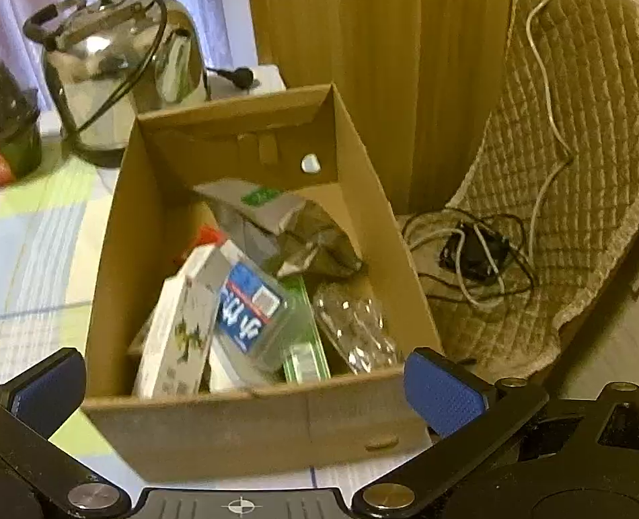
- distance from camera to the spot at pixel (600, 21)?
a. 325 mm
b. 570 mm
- b. 570 mm
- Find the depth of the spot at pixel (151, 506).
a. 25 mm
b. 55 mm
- b. 55 mm
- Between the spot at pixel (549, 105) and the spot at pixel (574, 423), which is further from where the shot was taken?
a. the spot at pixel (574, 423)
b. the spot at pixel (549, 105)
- b. the spot at pixel (549, 105)
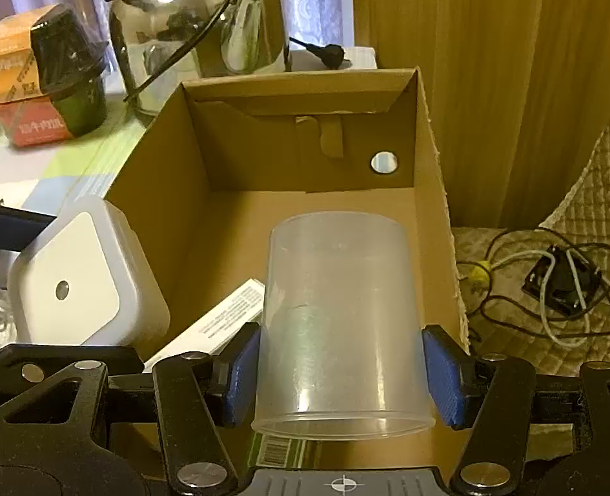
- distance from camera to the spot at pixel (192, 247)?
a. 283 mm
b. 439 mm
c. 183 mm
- b. 439 mm
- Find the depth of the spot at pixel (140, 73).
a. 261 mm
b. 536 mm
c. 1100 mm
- b. 536 mm
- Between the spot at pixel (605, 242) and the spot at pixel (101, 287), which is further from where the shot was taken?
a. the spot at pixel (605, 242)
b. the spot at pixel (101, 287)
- a. the spot at pixel (605, 242)
